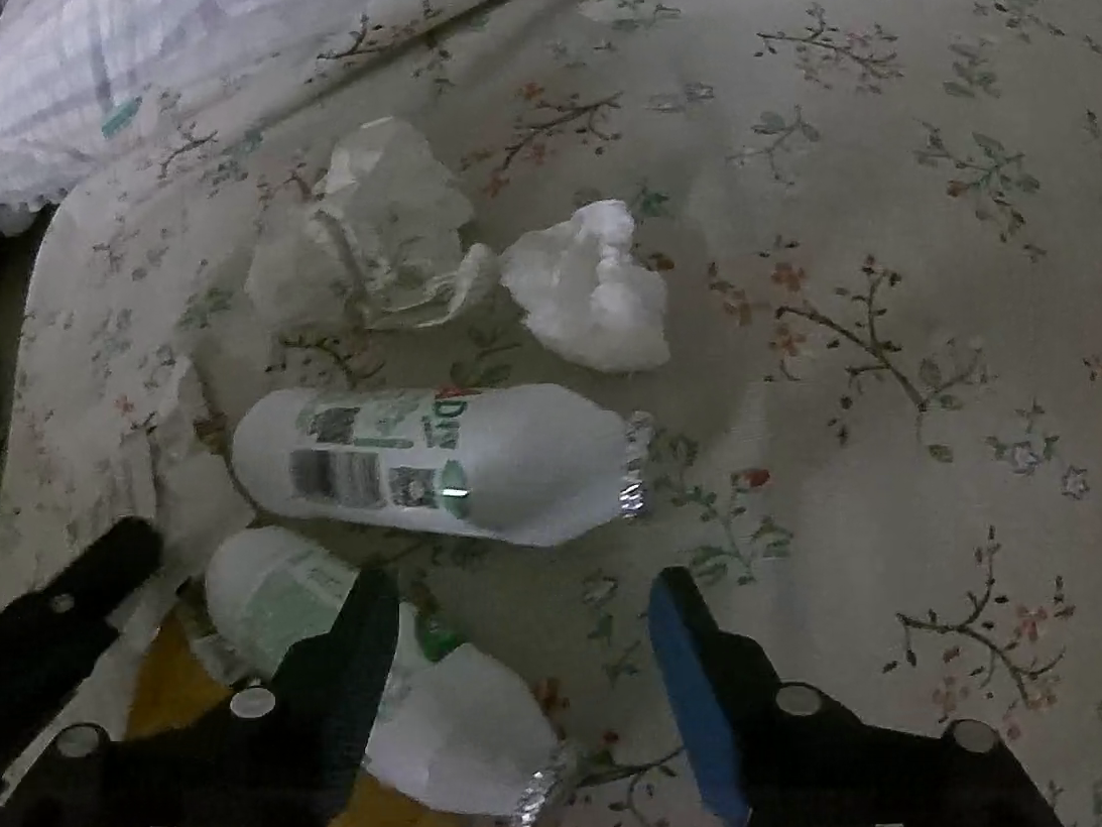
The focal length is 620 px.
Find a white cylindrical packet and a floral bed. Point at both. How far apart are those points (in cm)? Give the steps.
White cylindrical packet: at (421, 462), depth ≈ 13.6 cm
Floral bed: at (976, 220), depth ≈ 14.3 cm
Offset across the image ≈ 17.3 cm
Depth offset = 14.3 - 13.6 = 0.7 cm
Straight-line distance = sqrt(offset across the image^2 + depth offset^2) = sqrt(17.3^2 + 0.7^2) = 17.3 cm
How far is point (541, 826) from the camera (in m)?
0.14
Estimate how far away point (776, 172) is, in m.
0.17
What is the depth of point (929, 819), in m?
0.05
